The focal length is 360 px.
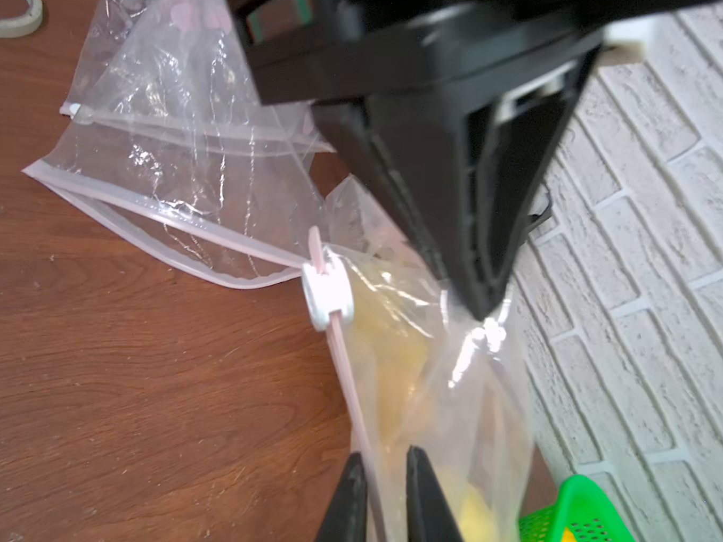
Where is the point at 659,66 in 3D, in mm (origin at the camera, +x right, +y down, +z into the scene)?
(377, -241, 418)

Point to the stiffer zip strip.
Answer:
(356, 397)

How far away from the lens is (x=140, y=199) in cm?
31.8

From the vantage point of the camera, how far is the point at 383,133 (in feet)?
0.243

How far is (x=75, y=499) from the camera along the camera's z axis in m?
0.225

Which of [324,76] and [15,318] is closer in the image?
[324,76]

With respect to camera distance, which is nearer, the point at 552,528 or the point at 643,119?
the point at 552,528

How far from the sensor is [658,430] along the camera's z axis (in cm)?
43.7

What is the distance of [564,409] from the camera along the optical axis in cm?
52.2

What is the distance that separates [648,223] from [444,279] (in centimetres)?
48.2

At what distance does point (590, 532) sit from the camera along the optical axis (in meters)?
0.390

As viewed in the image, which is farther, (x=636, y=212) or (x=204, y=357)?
(x=636, y=212)

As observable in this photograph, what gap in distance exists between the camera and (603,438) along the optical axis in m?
0.484

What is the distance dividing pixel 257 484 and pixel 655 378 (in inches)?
19.23

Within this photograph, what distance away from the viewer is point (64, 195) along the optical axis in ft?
0.947

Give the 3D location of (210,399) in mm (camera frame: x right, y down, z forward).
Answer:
(-114, 91, 286)

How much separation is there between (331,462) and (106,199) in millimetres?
273

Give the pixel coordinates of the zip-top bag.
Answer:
[428, 376]

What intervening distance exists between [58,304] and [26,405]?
6.1 cm
